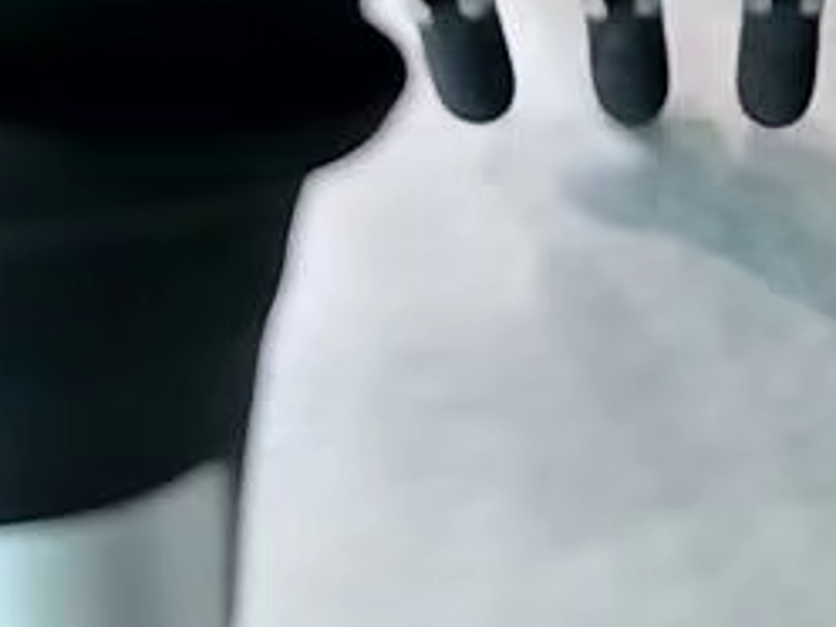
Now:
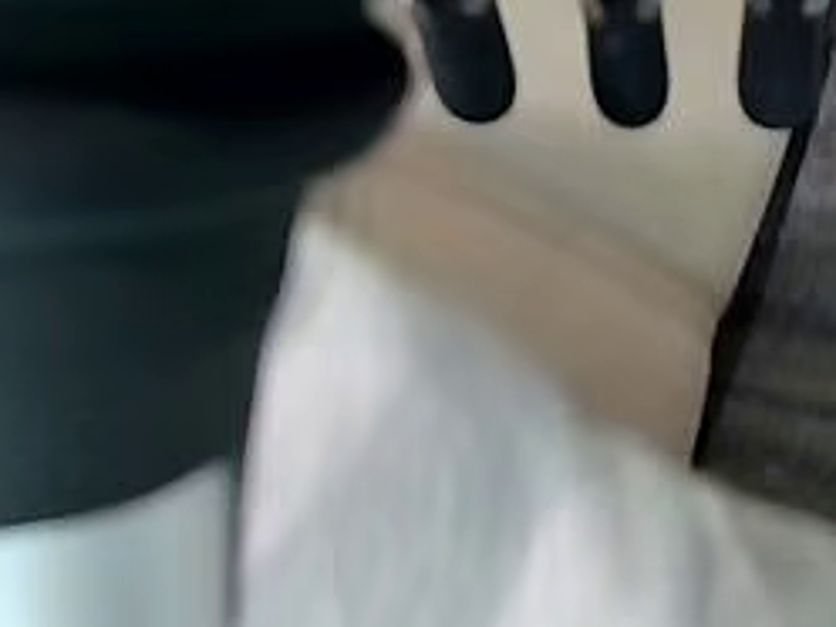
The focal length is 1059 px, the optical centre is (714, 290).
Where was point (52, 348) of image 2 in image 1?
on the gripper
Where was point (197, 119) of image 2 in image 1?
on the gripper
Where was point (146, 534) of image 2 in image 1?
on the gripper
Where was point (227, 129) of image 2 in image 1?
on the gripper
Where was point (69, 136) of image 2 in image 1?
on the gripper
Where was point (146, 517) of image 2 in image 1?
on the gripper
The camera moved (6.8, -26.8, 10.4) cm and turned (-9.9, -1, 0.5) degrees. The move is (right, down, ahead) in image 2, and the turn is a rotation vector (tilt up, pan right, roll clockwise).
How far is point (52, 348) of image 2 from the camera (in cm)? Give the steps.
In image 1: it moves with the camera, so can't triangulate
Depth ~ 5.5 cm
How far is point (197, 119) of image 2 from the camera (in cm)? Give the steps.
In image 1: it moves with the camera, so can't triangulate
Depth ~ 5.4 cm
